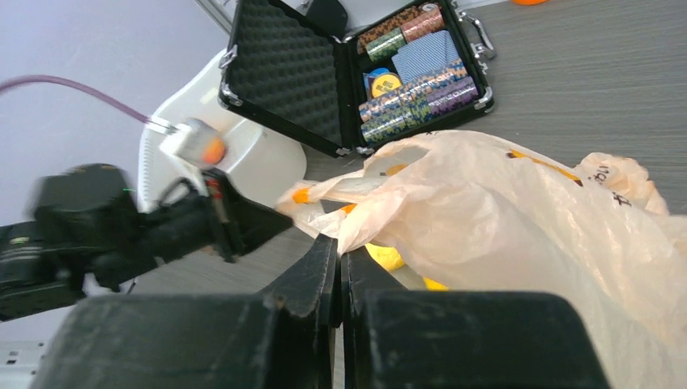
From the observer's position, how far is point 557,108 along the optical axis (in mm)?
446

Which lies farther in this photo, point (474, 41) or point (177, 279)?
point (177, 279)

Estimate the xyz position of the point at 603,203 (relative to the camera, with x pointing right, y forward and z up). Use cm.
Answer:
(15.2, 20.3, -0.4)

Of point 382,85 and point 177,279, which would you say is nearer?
point 382,85

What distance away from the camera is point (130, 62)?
2.499 ft

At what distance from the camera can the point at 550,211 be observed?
0.20 meters

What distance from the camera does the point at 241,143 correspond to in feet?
2.53

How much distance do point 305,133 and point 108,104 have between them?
51.8 cm

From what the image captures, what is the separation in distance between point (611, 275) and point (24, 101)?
0.88m

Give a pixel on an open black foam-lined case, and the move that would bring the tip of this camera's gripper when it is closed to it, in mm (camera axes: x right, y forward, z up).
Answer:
(283,73), offset (-92, 390, 206)

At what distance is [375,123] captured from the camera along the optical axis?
536 mm

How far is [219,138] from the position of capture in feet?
2.63

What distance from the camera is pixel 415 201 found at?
137 mm

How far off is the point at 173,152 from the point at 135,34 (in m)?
0.61

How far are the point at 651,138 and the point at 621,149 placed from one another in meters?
0.03

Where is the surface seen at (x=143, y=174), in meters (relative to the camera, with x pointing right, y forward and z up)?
(-0.360, 0.621, 0.038)

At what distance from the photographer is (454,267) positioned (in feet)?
0.48

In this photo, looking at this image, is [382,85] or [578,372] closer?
[578,372]
